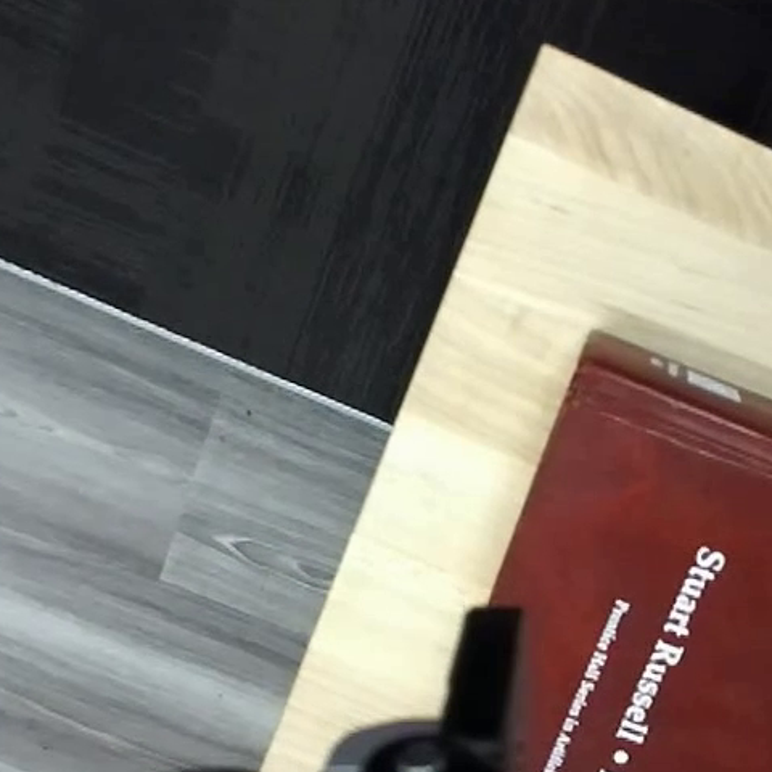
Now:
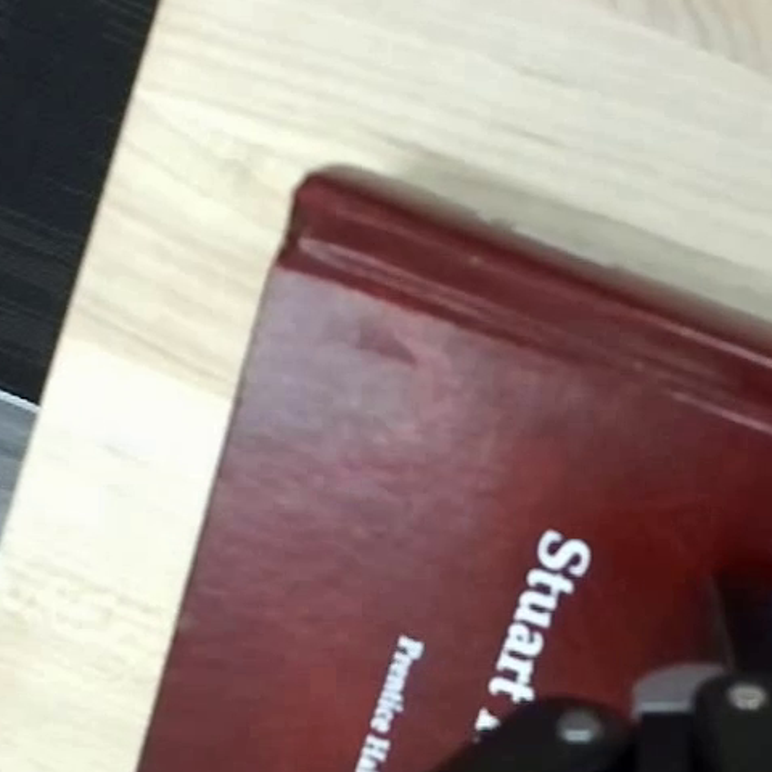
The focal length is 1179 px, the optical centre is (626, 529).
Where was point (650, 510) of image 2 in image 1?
[758, 537]
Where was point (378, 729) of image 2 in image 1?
[601, 648]
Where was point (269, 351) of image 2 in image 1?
[559, 449]
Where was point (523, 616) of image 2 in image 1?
[685, 591]
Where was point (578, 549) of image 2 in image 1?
[718, 556]
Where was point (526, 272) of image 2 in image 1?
[698, 411]
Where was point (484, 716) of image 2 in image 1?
[660, 643]
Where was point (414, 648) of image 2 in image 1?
[624, 606]
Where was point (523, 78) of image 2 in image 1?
[685, 273]
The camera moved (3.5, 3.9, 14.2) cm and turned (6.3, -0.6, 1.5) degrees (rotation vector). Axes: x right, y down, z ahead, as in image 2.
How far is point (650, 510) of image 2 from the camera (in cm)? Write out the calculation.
Same point in image 1: (758, 537)
Lens distortion: small
Corrected for the turn = (758, 537) rotated by (-6.3, 0.6, -1.5) degrees = (773, 664)
Disparity in y = 664 - 510 = 154 px
Pixels from centre = 664 - 529 = 135 px
Depth = (focal length × move down - pixels from centre × move ahead) / disparity = (1179 × 3.9 - 135 × 14.2) / 154 = (4598.1 - 1917) / 154 = 2681.1 / 154 = 17.4 cm
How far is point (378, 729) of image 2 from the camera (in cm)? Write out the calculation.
Same point in image 1: (601, 648)
Lens distortion: small
Corrected for the turn = (601, 648) rotated by (-6.3, 0.6, -1.5) degrees = (618, 781)
Disparity in x = 618 - 378 = 240 px
Pixels from centre = 618 - 626 = -8 px
Depth = (focal length × move right - pixels from centre × move ahead) / disparity = (1179 × 3.5 - (-8) × 14.2) / 240 = (4126.5 - (-113.6)) / 240 = 4240.1 / 240 = 17.7 cm
